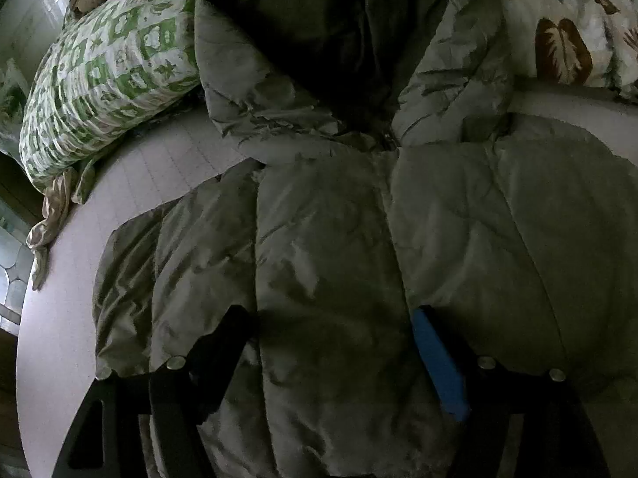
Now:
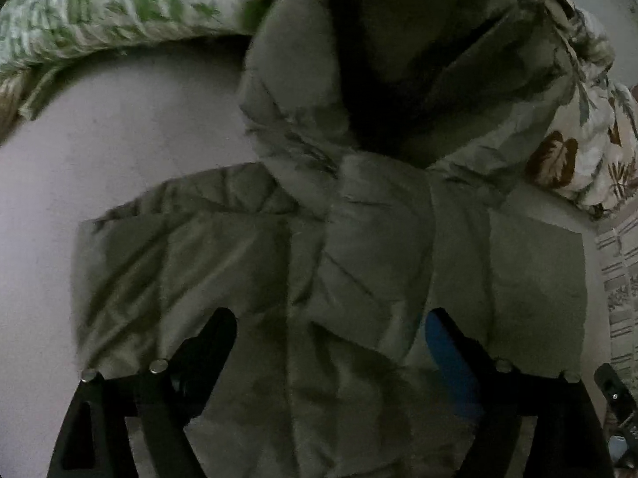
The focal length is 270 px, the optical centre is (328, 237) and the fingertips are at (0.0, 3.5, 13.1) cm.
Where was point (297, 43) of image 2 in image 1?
[218, 50]
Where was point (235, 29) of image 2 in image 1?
[192, 72]
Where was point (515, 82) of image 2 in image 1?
out of view
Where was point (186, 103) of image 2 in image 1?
[195, 146]
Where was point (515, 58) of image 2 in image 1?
out of view
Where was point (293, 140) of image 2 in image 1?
[259, 122]
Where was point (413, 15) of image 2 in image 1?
out of view
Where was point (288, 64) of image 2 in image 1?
[220, 66]
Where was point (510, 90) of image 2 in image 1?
out of view
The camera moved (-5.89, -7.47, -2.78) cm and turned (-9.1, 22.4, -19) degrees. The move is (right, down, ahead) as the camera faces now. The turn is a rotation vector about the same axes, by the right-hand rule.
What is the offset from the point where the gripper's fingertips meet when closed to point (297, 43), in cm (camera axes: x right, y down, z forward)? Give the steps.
Match in image 1: (218, 50)
Lens distortion: too large to triangulate
Estimated depth ~ 13.9 cm
Right of the camera ~ -2.0 cm
Down from the camera ~ -12.4 cm
Offset = (right, down, depth) - fingertips = (-2.0, -12.4, 13.9) - (0.0, 3.5, 13.1) = (-2.0, -15.9, 0.8) cm
Between the fingers? no
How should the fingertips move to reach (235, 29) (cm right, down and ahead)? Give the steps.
Match in image 1: (192, 72)
Lens distortion: too large to triangulate
Estimated depth ~ 17.2 cm
Right of the camera ~ -8.2 cm
Down from the camera ~ -18.2 cm
Offset = (right, down, depth) - fingertips = (-8.2, -18.2, 17.2) - (0.0, 3.5, 13.1) = (-8.2, -21.7, 4.1) cm
Between the fingers? no
